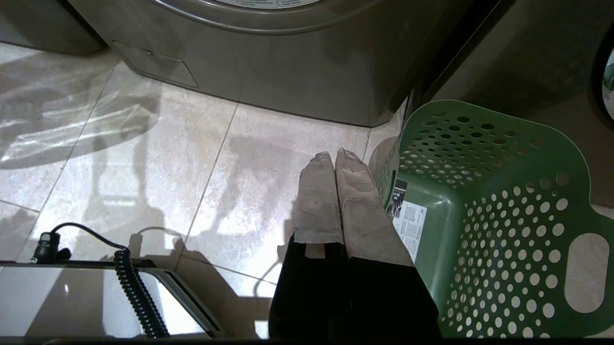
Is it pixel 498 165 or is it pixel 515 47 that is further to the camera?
pixel 498 165

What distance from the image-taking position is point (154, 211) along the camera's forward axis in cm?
71.9

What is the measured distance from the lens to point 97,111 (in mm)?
782

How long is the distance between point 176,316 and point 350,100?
50.1 cm

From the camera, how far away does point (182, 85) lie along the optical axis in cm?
77.5

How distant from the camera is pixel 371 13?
411 mm

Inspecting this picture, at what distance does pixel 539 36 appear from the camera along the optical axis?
0.374m

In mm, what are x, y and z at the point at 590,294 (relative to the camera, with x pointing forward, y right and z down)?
(391, 367, 159)

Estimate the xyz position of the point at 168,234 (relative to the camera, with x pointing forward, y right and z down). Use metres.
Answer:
(0.706, -0.315, 0.144)

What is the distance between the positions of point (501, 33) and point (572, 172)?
232 mm

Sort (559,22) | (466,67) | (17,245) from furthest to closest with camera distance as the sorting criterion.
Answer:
(17,245)
(466,67)
(559,22)

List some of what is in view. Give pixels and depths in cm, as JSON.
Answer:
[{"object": "laundry basket", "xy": [484, 215], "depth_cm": 63.2}]

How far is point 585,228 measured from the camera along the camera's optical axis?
40.6 cm

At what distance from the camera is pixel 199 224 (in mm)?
714

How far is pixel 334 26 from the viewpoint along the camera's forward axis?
446 mm

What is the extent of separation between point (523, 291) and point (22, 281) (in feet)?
2.420

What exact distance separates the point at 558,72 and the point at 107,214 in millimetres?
890

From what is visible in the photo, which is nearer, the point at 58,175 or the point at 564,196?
the point at 564,196
